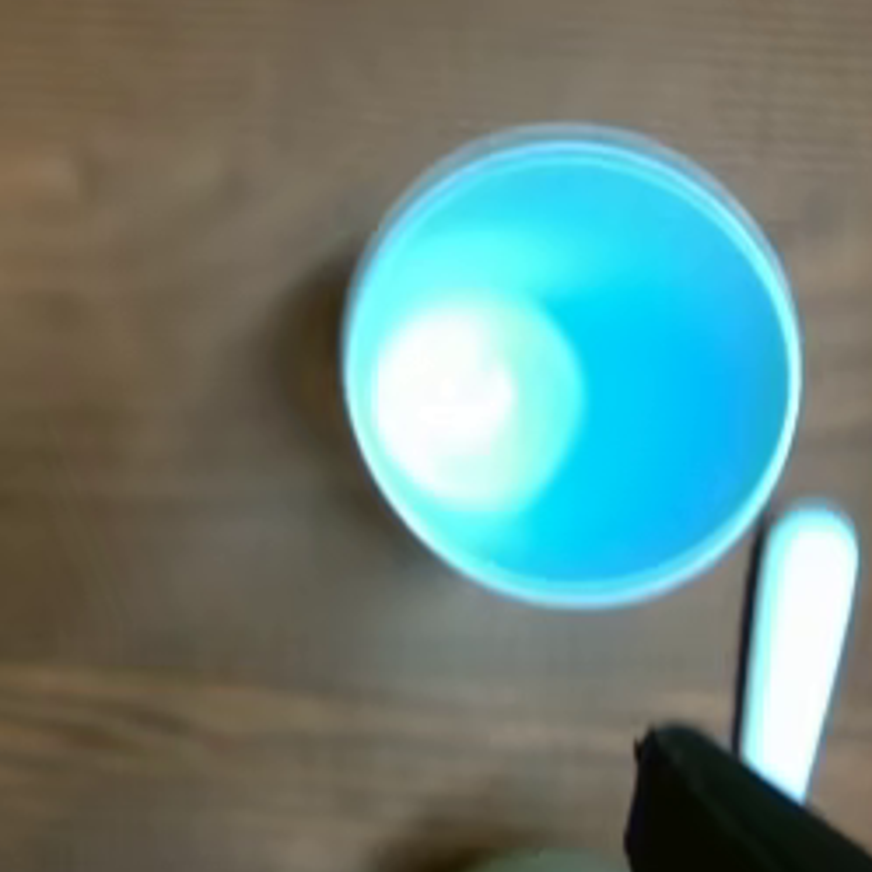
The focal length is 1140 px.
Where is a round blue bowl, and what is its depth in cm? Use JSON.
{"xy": [572, 351], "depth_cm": 26.3}
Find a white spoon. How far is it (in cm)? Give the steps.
Pixel: (807, 562)
Opposite edges: (750, 642), (840, 655)
Size in pixels = √((840 - 750)² + (655 - 642)²) = 91 px
True size ≈ 2.1 cm
Distance = focal length × true size / size in pixels = 1140 × 2.1 / 91 = 26.3 cm
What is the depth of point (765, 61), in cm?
28.3
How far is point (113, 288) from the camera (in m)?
0.275
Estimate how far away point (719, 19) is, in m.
0.284
